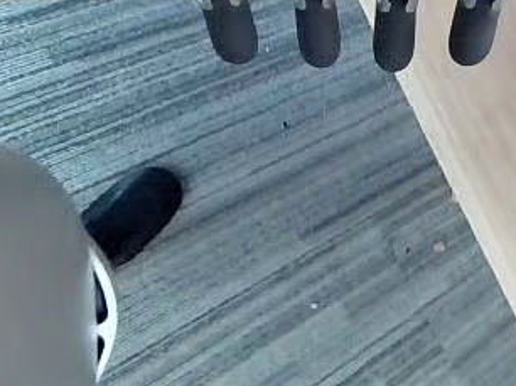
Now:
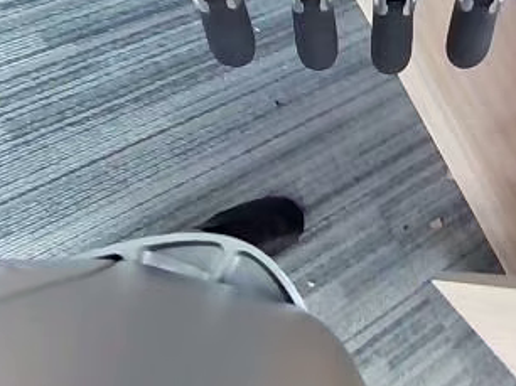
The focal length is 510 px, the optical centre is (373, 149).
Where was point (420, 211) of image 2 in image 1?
[423, 234]
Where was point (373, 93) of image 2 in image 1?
[380, 116]
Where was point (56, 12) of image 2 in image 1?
[63, 28]
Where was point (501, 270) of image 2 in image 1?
[500, 291]
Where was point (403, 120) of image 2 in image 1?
[410, 144]
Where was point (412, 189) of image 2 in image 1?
[415, 212]
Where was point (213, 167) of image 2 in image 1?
[219, 188]
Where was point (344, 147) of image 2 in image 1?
[350, 168]
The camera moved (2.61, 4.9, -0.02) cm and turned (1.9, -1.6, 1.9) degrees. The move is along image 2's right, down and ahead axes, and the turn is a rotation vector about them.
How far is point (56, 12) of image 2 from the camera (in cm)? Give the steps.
In image 1: (63, 28)
Lens distortion: small
Corrected for the turn = (63, 28) rotated by (-1.9, 1.6, -1.9) degrees = (81, 57)
Disparity in y = 57 - 12 = 45 px
Pixels from centre = 57 - 149 = -92 px
Depth = (focal length * move down - pixels from centre * move ahead) / disparity = (510 * 4.9 - (-92) * (-0.02)) / 45 = (2499 - 1.84) / 45 = 2497.16 / 45 = 55.5 cm
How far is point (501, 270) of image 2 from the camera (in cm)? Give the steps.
In image 1: (500, 291)
Lens distortion: small
Corrected for the turn = (500, 291) rotated by (-1.9, 1.6, -1.9) degrees = (522, 306)
Disparity in y = 306 - 270 = 36 px
Pixels from centre = 306 - 149 = 157 px
Depth = (focal length * move down - pixels from centre * move ahead) / disparity = (510 * 4.9 - 157 * (-0.02)) / 36 = (2499 - (-3.14)) / 36 = 2502.14 / 36 = 69.5 cm
